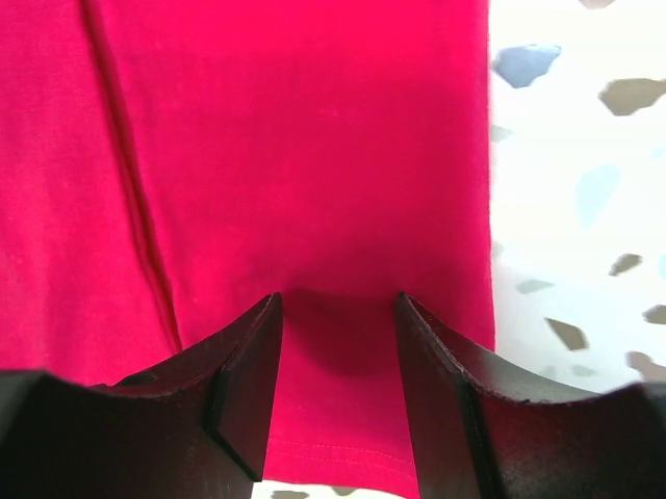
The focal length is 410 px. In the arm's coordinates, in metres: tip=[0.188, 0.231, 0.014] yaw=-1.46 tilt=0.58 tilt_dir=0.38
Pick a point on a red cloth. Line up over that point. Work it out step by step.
Red cloth: pixel (209, 155)
Spot straight below the gripper: (340, 297)
Error right in the picture ~ -0.046 m
Error up in the picture ~ 0.052 m
Picture right, in the arm's axes = (cos(yaw), sin(yaw)) = (cos(-1.46), sin(-1.46)) = (0.111, -0.994)
Picture up, in the arm's axes = (-sin(yaw), cos(yaw)) = (0.994, 0.111)
Move = error right * picture right + error up * picture up = -0.046 * (0.111, -0.994) + 0.052 * (0.994, 0.111) = (0.047, 0.051) m
New position = tip + move = (0.188, 0.231) + (0.047, 0.051) = (0.235, 0.282) m
Distance to move = sqrt(0.047**2 + 0.051**2) = 0.069 m
Lined up to begin with (within 0.02 m)? 0.069 >= 0.02, so no
